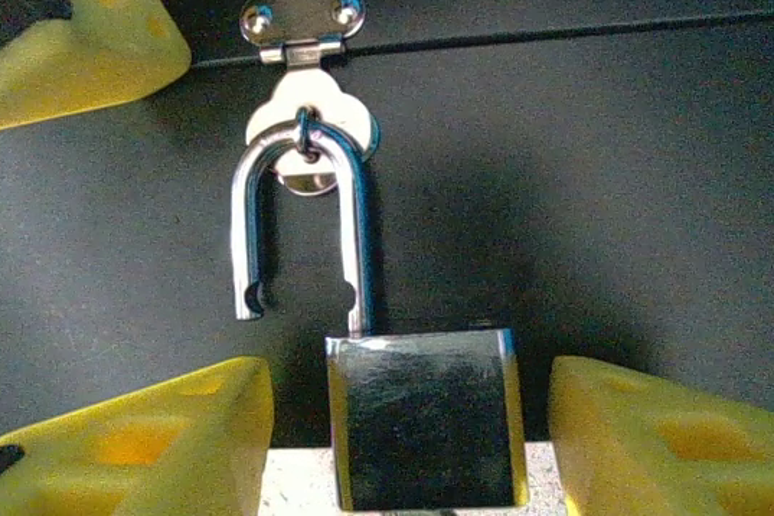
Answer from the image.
Question: Relative to the gripper, how far over to the left or right is the padlock at pixel 427,415? Give it in inches.
Answer: Right: 0.1 inches.

Question: Quick one: lateral offset from the jaws to the hasp at pixel 301,19? Give it in inches.
Answer: Left: 0.8 inches.

Question: How far is the hasp at pixel 301,19 in front of your fingers, counting only the gripper's forward direction? Give it in inches.
Answer: Roughly 1.3 inches.

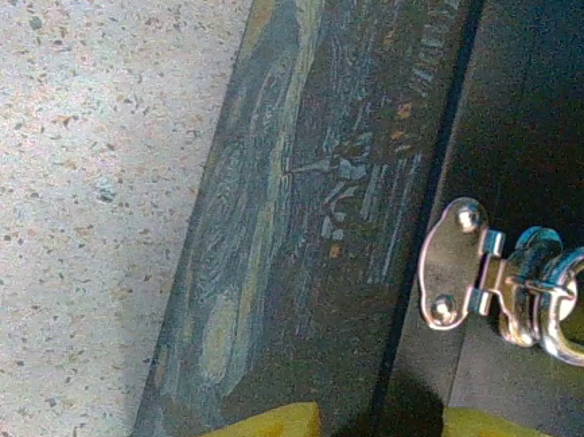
Question: Relative to the gripper, how far over to the left or right is the dark box at pixel 319,188? Give it in inches.
Answer: Left: 0.5 inches.

Question: How far is the dark box at pixel 319,188 in front of your fingers, counting only the gripper's forward direction? Give it in inches.
Answer: Roughly 1.7 inches.

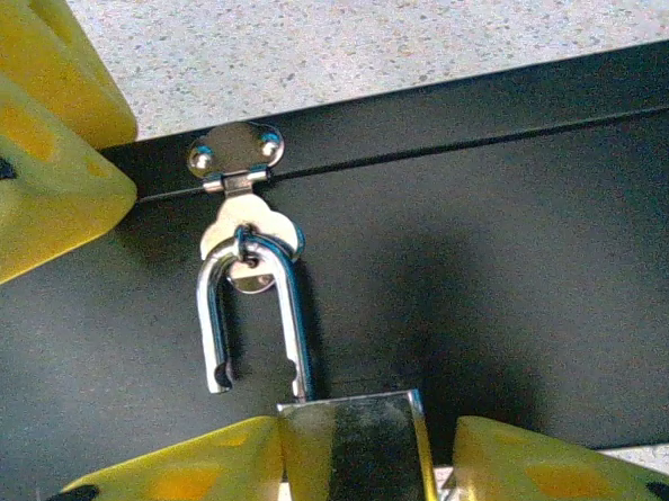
Question: Relative to the gripper, how far over to the left or right is the silver hasp at pixel 250,220? Give it in inches.
Answer: Left: 1.0 inches.

Question: How far is the silver hasp at pixel 250,220 in front of your fingers, counting only the gripper's forward direction? Give it in inches.
Answer: Roughly 0.9 inches.

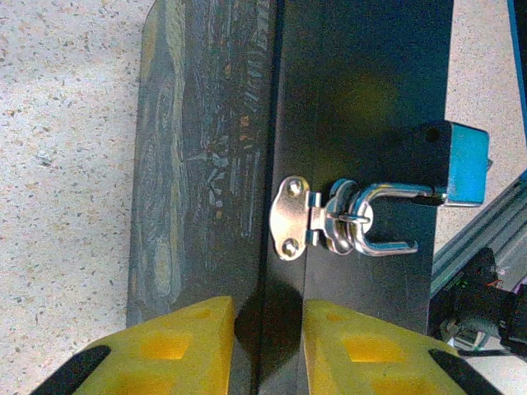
Question: Relative to the gripper, how far over to the left or right is the silver hasp at pixel 295,217? Give it in inches.
Answer: Right: 0.3 inches.

Question: How far is the painted lid at pixel 202,156 in front of your fingers, counting only the gripper's forward direction? Give it in inches.
Answer: Roughly 1.8 inches.

